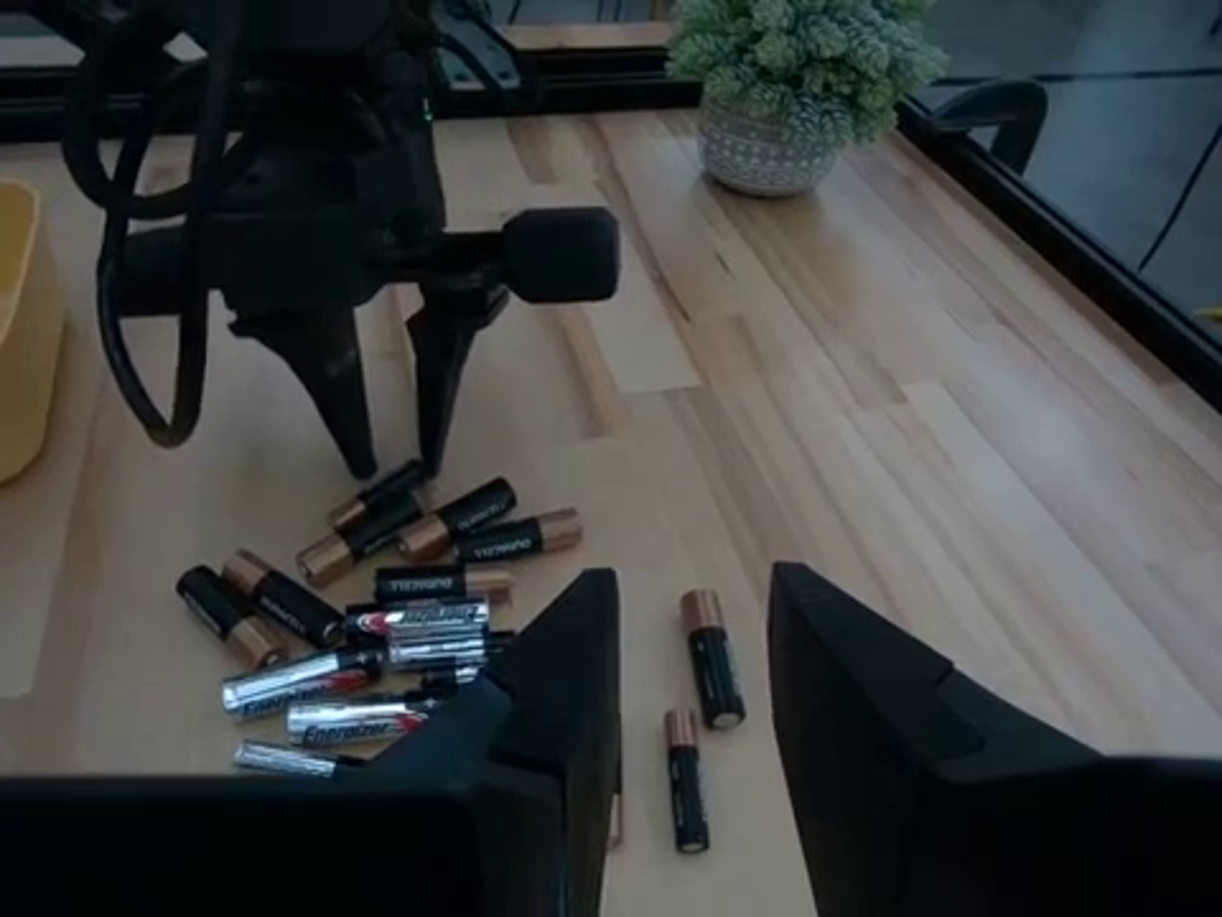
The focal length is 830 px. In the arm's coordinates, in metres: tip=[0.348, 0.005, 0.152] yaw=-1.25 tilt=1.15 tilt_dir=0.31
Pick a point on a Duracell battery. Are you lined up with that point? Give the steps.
Duracell battery: at (220, 607)
Going straight down, the gripper lands: below the picture
Gap right in the picture: about -0.134 m
Gap up in the picture: about 0.100 m
Picture right, in the arm's axes = (cos(yaw), sin(yaw)) = (cos(-1.25), sin(-1.25)) = (0.315, -0.949)
Picture up, in the arm's axes = (-sin(yaw), cos(yaw)) = (0.949, 0.315)
Move = gap right * picture right + gap up * picture up = -0.134 * (0.315, -0.949) + 0.100 * (0.949, 0.315) = (0.053, 0.159) m
New position = tip + move = (0.348, 0.005) + (0.053, 0.159) = (0.401, 0.164) m
Length of the move = sqrt(0.053^2 + 0.159^2) = 0.168 m
Lined up (within 0.02 m)? 0.168 >= 0.02, so no
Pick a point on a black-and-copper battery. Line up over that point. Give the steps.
Black-and-copper battery: at (484, 505)
Going straight down, the gripper lands: below the picture
Gap right in the picture: about -0.050 m
Gap up in the picture: about 0.154 m
Picture right, in the arm's axes = (cos(yaw), sin(yaw)) = (cos(-1.25), sin(-1.25)) = (0.315, -0.949)
Picture up, in the arm's axes = (-sin(yaw), cos(yaw)) = (0.949, 0.315)
Move = gap right * picture right + gap up * picture up = -0.050 * (0.315, -0.949) + 0.154 * (0.949, 0.315) = (0.130, 0.096) m
New position = tip + move = (0.348, 0.005) + (0.130, 0.096) = (0.478, 0.101) m
Length of the move = sqrt(0.130^2 + 0.096^2) = 0.162 m
Lined up before the move (within 0.02 m)? 0.162 >= 0.02, so no
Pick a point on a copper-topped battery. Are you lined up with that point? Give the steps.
Copper-topped battery: at (406, 480)
Going straight down, the gripper lands: below the picture
Gap right in the picture: about -0.082 m
Gap up in the picture: about 0.164 m
Picture right, in the arm's axes = (cos(yaw), sin(yaw)) = (cos(-1.25), sin(-1.25)) = (0.315, -0.949)
Picture up, in the arm's axes = (-sin(yaw), cos(yaw)) = (0.949, 0.315)
Move = gap right * picture right + gap up * picture up = -0.082 * (0.315, -0.949) + 0.164 * (0.949, 0.315) = (0.130, 0.129) m
New position = tip + move = (0.348, 0.005) + (0.130, 0.129) = (0.478, 0.134) m
Length of the move = sqrt(0.130^2 + 0.129^2) = 0.183 m
Lined up (within 0.02 m)? 0.183 >= 0.02, so no
